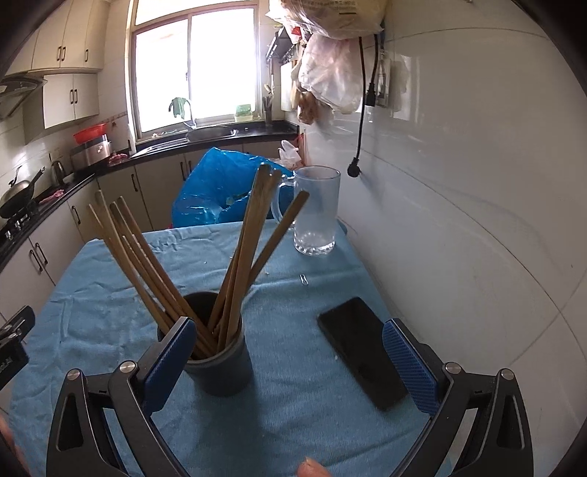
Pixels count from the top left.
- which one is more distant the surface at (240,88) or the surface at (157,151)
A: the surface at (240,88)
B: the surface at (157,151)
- A
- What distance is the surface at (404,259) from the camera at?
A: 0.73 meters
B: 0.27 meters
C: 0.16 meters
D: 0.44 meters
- D
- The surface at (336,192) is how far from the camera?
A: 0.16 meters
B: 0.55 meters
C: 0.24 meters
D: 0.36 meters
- D
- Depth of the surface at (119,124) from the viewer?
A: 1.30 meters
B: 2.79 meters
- A
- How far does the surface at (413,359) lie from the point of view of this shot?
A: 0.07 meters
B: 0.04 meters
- A
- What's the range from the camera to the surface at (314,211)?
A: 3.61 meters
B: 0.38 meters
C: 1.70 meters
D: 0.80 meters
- B
